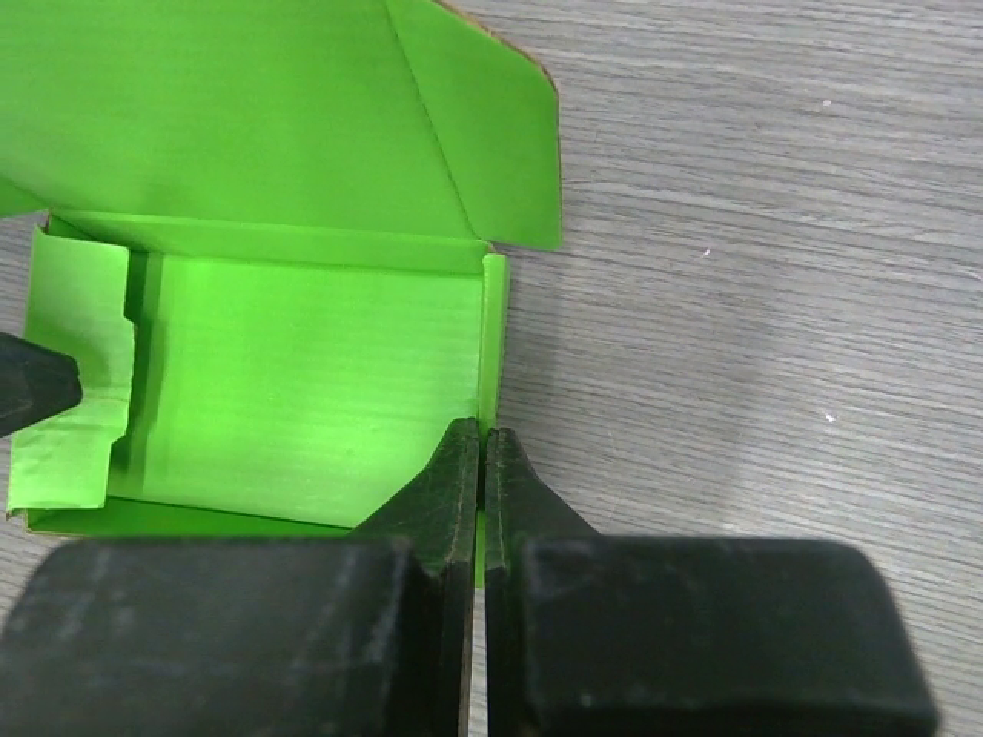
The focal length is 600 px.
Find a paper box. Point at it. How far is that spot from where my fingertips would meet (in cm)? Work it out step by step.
Where the fingertips would meet: at (482, 440), depth ≈ 14.9 cm
Paper box: at (281, 183), depth ≈ 12.8 cm
Ahead = object depth − fingertip depth = 12.8 − 14.9 = -2.1 cm
Right of the fingertips ≈ -4.2 cm
Down from the fingertips ≈ -5.7 cm
Straight-line distance = √(ahead² + right² + down²) = √((-2.1)² + (-4.2)² + (-5.7)²) = 7.4 cm
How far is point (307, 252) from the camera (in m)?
0.162
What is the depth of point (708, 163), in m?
0.158
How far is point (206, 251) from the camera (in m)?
0.168
